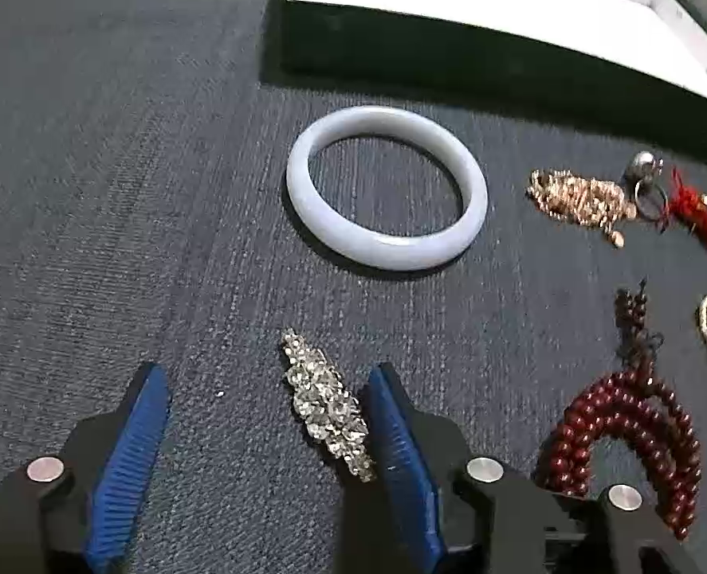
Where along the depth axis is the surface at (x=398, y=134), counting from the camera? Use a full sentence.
By my estimate, the surface at (x=398, y=134) is 18.0 centimetres from the camera.
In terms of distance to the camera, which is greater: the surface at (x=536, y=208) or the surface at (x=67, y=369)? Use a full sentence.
Looking at the surface at (x=536, y=208) and the surface at (x=67, y=369), the one further back is the surface at (x=536, y=208).
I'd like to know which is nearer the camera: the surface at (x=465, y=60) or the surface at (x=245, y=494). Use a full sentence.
Of the surface at (x=245, y=494) and the surface at (x=465, y=60), the one nearer the lens is the surface at (x=245, y=494).
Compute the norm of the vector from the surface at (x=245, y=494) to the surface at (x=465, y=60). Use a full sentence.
A straight line from the surface at (x=245, y=494) to the surface at (x=465, y=60) would be 18.0 centimetres long.
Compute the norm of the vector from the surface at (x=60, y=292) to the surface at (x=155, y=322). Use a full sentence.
The vector from the surface at (x=60, y=292) to the surface at (x=155, y=322) has a length of 3.3 centimetres.
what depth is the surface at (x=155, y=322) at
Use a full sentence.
From the viewpoint of this photo, the surface at (x=155, y=322) is 12.9 centimetres away.
